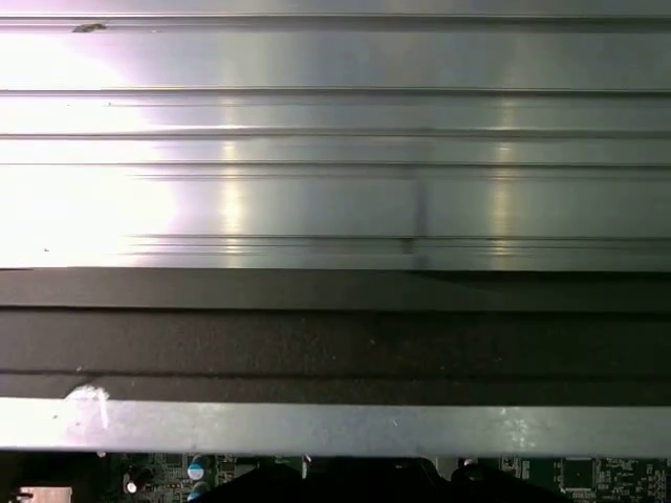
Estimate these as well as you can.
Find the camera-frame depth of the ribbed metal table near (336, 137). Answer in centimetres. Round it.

Its depth is about 22cm.

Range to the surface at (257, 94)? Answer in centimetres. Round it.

22cm, roughly.

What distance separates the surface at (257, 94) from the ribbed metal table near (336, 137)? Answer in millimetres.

I get 47mm.

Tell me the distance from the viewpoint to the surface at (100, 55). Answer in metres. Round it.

Around 0.22m.

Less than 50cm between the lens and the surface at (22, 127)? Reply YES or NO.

YES

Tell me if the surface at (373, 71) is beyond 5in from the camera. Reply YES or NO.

YES

